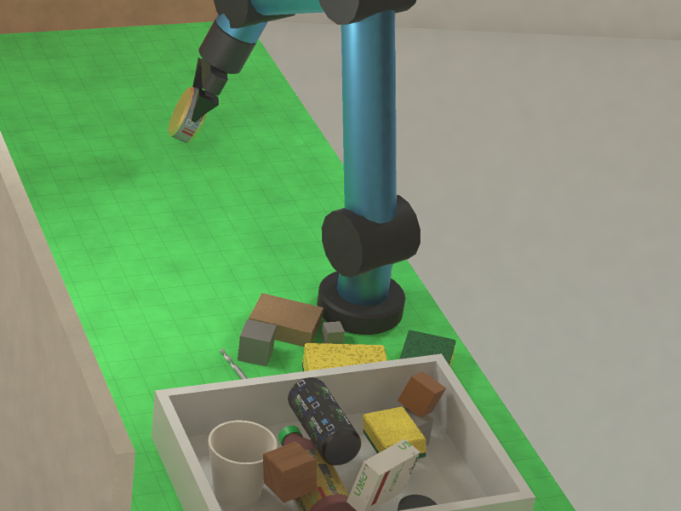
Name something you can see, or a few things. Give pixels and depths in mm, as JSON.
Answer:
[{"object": "can", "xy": [324, 422], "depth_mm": 2418}, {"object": "box", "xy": [288, 318], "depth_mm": 2738}]

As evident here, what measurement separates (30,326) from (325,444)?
402 mm

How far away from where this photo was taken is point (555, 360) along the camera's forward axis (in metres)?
4.256

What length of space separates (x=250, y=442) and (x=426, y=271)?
6.790 ft

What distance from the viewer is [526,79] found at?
534.7cm

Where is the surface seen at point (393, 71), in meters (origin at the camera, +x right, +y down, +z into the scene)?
(0.072, -0.249, 2.642)

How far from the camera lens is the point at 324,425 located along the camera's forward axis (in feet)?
7.919

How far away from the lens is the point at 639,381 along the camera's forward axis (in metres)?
4.230

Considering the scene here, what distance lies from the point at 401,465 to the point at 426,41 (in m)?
3.237

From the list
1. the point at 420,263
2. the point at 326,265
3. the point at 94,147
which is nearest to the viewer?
the point at 326,265

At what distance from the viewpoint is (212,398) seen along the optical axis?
2.511 m

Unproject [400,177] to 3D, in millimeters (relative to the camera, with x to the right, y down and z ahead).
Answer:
(148, -193, 4830)

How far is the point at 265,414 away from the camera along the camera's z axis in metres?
2.559

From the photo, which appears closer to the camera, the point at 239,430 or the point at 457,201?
the point at 239,430

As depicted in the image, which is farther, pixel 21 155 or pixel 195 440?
pixel 21 155

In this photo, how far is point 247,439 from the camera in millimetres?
2455

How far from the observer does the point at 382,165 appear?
2.677 m

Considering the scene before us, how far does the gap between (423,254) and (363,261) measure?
1.863 m
